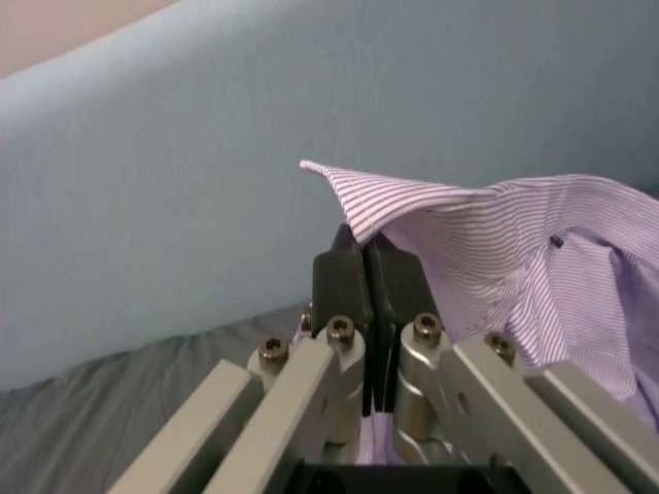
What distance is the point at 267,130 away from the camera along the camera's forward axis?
478 millimetres

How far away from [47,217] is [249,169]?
323 millimetres

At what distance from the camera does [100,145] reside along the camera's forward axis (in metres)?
0.48

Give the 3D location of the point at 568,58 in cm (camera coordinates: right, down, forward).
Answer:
(33.2, -19.2, 45.4)

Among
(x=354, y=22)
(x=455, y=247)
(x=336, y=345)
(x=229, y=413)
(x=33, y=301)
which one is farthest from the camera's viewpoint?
(x=33, y=301)

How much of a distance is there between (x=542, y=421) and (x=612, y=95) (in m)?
0.59

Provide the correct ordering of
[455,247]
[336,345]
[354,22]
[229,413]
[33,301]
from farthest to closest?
[33,301] → [354,22] → [455,247] → [336,345] → [229,413]

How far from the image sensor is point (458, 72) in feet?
1.50

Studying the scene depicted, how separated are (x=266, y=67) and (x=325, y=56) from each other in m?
0.08

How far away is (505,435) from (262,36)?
446 millimetres

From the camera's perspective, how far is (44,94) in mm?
460

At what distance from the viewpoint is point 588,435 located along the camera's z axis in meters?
0.06

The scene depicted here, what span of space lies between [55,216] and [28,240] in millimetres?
62

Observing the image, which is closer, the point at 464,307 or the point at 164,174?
the point at 464,307

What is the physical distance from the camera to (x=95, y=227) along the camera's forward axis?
0.53 m

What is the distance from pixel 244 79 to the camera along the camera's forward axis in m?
0.45

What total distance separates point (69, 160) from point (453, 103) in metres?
0.55

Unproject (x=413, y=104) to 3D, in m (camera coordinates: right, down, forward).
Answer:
(0.124, -0.150, 0.472)

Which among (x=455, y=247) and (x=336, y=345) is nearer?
(x=336, y=345)

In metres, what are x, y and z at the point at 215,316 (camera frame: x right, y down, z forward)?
(-0.198, 0.094, 0.610)

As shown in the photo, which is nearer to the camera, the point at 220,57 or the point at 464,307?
the point at 464,307

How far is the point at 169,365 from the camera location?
560mm

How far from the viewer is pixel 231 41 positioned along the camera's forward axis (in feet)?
1.42
